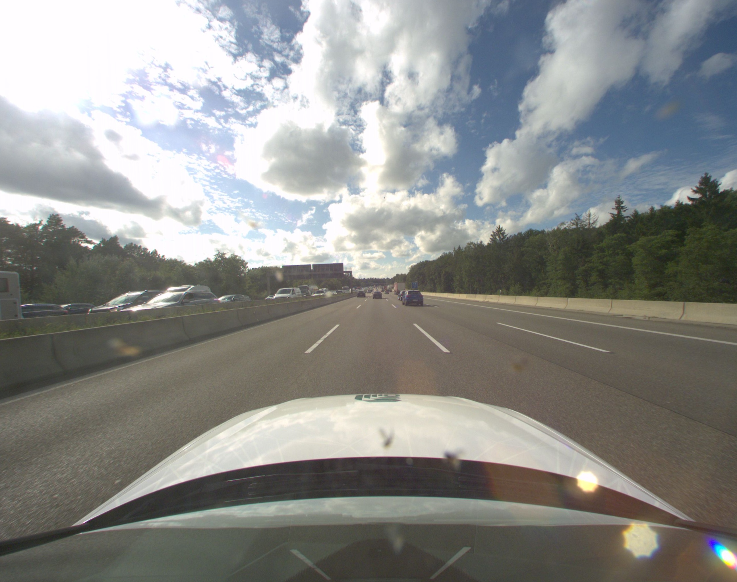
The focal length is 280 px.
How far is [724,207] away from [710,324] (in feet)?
180

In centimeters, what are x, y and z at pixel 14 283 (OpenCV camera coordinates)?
(-1634, -25, 1254)

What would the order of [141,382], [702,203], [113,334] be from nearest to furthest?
1. [141,382]
2. [113,334]
3. [702,203]

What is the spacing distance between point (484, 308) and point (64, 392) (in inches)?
875

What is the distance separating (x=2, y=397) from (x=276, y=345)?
466 cm

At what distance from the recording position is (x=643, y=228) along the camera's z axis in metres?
50.7

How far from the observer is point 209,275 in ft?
203

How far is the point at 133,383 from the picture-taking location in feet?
15.4

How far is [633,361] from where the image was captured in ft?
18.3

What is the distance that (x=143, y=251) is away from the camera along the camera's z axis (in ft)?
230

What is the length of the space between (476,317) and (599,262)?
154 ft

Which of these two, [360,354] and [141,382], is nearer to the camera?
[141,382]

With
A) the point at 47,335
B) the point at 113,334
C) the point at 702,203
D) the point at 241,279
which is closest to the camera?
the point at 47,335

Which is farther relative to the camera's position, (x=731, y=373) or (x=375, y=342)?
(x=375, y=342)

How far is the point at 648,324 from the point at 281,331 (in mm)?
14500

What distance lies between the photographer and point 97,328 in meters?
6.17

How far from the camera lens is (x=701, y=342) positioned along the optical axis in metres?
7.41

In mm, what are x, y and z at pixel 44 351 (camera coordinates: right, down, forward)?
(-6133, 1148, 5135)

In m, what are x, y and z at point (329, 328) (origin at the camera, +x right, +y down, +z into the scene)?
(-1.84, 1.61, 11.61)

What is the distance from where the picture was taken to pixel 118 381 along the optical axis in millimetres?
4809

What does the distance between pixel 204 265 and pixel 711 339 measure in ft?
233

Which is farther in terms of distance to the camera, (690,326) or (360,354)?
(690,326)

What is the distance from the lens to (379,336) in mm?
9292
